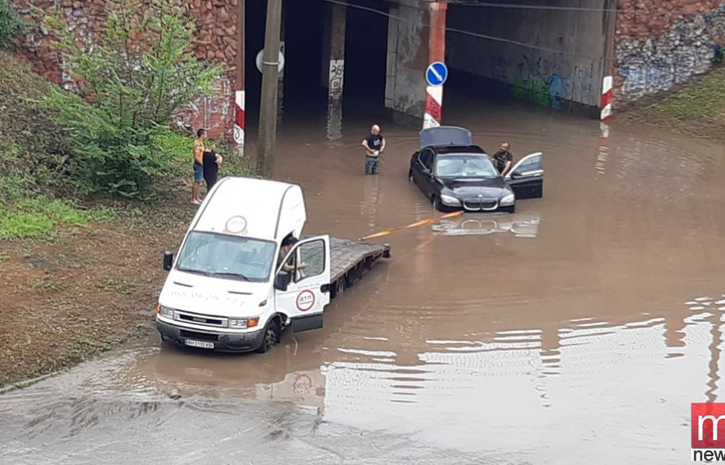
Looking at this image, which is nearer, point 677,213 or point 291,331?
point 291,331

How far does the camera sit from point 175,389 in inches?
519

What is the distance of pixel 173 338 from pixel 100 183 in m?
7.32

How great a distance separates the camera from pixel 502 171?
79.6 feet

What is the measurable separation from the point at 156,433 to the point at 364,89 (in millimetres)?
28604

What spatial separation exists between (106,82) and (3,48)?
5.88 m

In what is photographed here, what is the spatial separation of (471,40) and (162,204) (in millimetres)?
23282

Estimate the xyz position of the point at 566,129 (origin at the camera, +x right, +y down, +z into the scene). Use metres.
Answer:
(6.11, -3.08, 32.09)

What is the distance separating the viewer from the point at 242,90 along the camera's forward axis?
87.9ft

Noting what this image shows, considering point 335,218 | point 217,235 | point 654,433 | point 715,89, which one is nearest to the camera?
point 654,433

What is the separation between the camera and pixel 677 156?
1113 inches

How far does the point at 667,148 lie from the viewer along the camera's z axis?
95.9ft

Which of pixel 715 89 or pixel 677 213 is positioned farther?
pixel 715 89

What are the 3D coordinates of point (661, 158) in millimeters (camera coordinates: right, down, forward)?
(7793, -1922, 27953)

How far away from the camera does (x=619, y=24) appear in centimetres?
3276

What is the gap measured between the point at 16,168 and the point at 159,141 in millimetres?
2992

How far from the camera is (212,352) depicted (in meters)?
14.4

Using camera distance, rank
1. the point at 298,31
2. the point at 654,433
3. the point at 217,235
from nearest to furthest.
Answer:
the point at 654,433 < the point at 217,235 < the point at 298,31

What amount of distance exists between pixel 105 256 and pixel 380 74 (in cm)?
2637

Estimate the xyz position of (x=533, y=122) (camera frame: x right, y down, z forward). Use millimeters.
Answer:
(5305, -3419, 33280)

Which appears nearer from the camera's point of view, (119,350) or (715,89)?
(119,350)

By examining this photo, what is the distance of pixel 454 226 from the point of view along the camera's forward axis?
21510 mm

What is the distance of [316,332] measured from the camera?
50.6 feet
